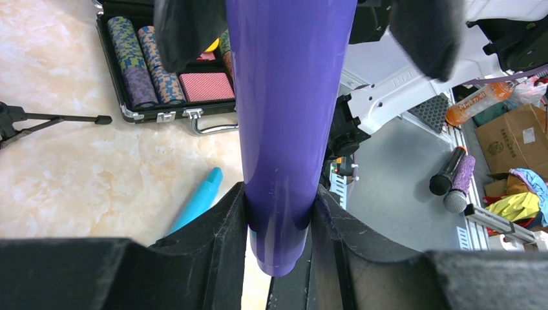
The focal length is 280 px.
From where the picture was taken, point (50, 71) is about 41.9 cm away.
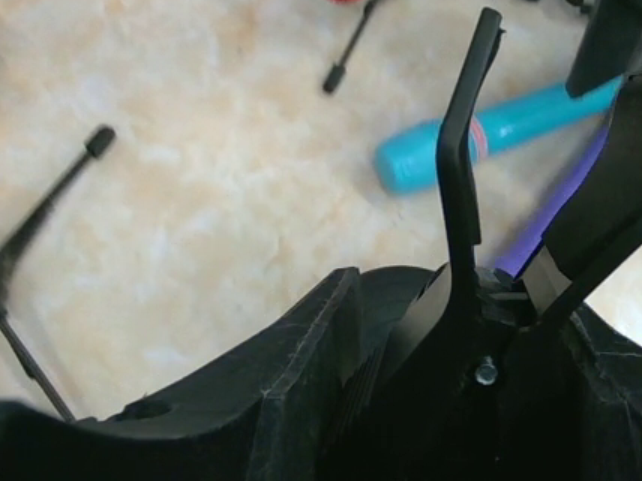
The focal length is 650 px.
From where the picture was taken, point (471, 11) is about 50.1 cm away.
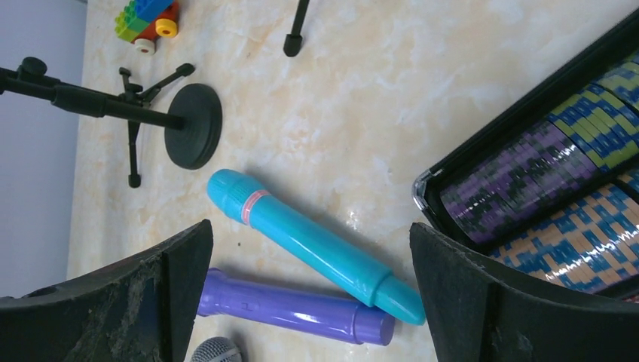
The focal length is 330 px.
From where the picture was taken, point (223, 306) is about 31.1 cm away.
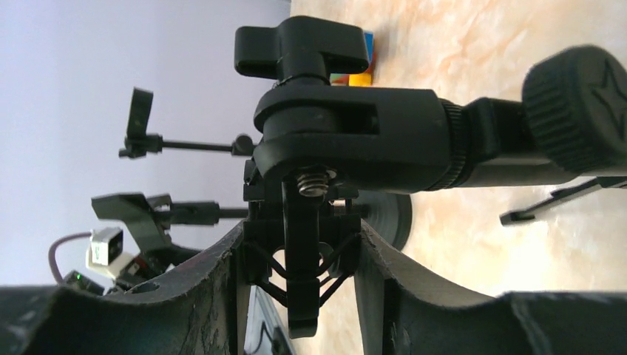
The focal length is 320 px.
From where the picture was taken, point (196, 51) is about 71.0 cm away.
